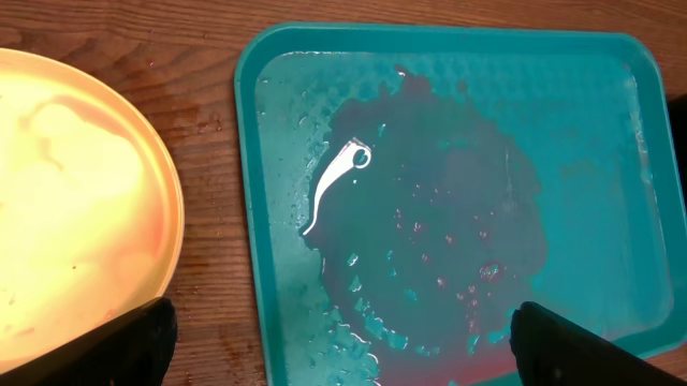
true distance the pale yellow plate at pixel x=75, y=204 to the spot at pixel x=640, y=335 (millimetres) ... 478
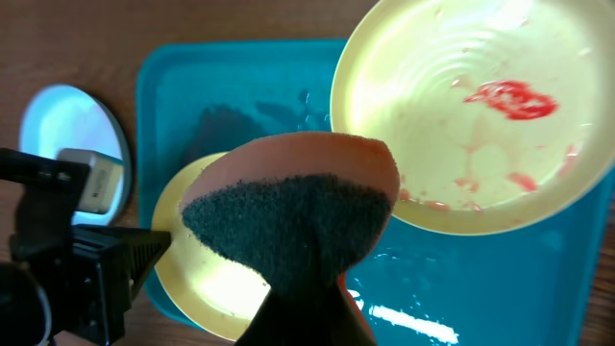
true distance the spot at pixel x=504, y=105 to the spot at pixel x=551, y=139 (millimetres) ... 37
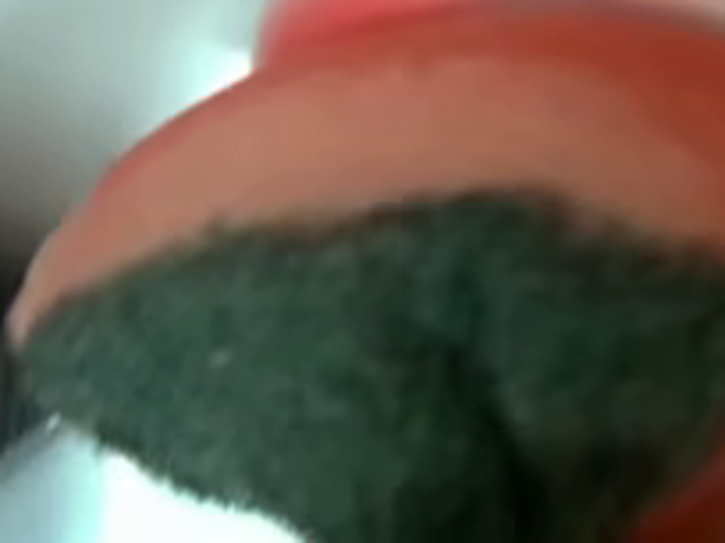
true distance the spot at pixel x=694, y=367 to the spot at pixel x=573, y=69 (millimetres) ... 23
